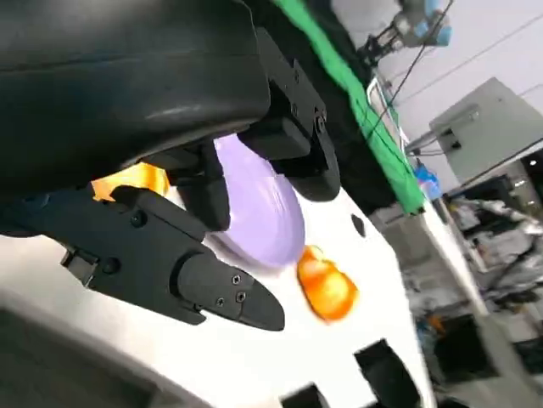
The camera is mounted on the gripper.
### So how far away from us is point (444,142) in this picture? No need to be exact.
1.5 m

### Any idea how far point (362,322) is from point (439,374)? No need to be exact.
2.6 m

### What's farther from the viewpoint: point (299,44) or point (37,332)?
point (299,44)

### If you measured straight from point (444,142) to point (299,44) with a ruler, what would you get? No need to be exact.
1.0 m

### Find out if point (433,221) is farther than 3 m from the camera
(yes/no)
no

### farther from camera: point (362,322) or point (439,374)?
point (439,374)

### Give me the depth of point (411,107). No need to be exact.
2.2 m

